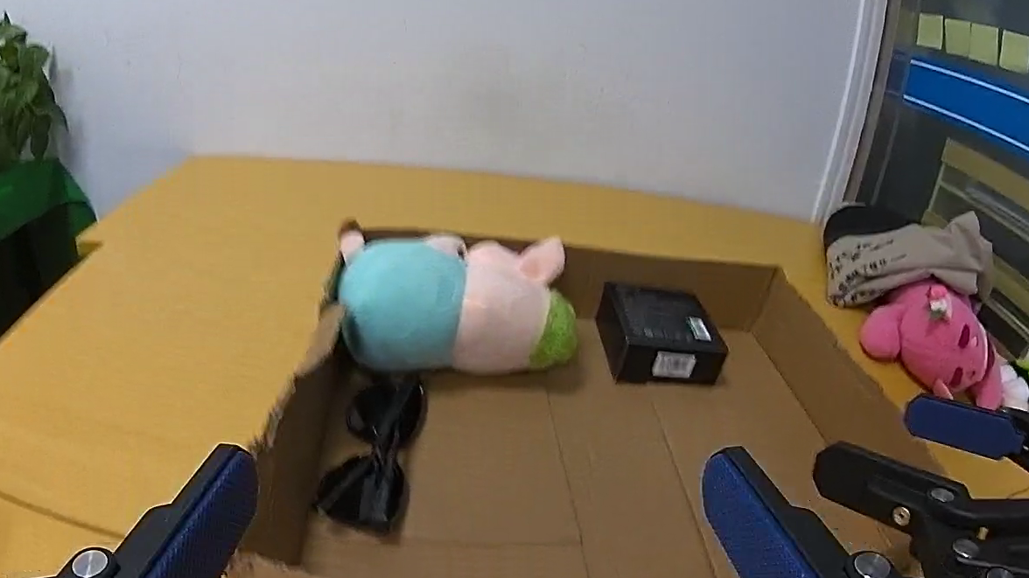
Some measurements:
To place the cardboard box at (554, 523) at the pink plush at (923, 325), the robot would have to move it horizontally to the right in the image.
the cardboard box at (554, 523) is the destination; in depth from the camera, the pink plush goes closer
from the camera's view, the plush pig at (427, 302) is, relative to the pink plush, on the left.
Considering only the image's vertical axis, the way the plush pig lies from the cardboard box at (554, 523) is up.
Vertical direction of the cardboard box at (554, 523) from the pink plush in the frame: down
